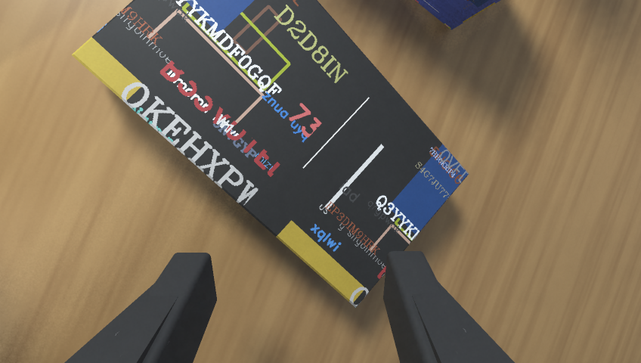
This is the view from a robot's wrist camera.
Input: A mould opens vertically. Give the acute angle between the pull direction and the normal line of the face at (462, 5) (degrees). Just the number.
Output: 90
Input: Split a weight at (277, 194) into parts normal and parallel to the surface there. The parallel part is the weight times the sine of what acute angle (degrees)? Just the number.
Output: 0
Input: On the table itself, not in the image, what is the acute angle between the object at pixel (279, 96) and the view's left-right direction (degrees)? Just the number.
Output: 44
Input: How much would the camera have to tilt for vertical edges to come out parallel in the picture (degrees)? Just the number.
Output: 75
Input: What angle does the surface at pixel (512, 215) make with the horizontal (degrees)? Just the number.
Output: 0
